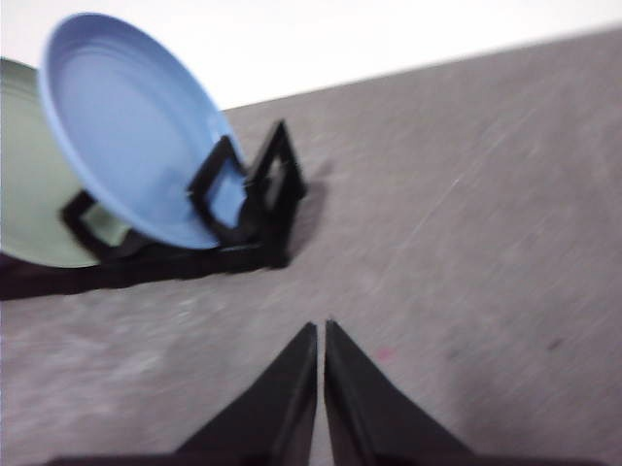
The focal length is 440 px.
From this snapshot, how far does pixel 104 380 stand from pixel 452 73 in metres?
0.538

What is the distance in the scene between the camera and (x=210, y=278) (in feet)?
1.172

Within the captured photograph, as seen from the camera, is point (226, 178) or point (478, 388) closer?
point (478, 388)

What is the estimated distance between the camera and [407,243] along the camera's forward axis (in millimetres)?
326

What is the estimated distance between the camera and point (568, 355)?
0.221m

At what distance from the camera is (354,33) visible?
63.5 cm

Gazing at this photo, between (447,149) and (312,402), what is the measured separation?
36.1cm

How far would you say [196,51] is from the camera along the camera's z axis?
67.7 centimetres

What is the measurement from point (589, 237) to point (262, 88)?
0.545 m

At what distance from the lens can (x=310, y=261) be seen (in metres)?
0.340

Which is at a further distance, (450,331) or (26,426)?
(26,426)

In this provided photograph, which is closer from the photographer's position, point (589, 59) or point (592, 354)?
point (592, 354)

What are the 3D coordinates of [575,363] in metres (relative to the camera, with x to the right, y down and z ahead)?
(0.127, 0.065, 0.217)

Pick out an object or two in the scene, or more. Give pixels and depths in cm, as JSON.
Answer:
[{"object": "blue plate", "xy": [135, 127], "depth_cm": 36.1}]

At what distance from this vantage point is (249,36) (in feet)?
2.149

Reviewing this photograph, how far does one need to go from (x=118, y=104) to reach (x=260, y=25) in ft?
1.189

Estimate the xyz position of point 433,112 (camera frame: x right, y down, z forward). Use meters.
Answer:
(0.132, -0.137, 0.504)

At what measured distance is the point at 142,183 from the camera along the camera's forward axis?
0.343m
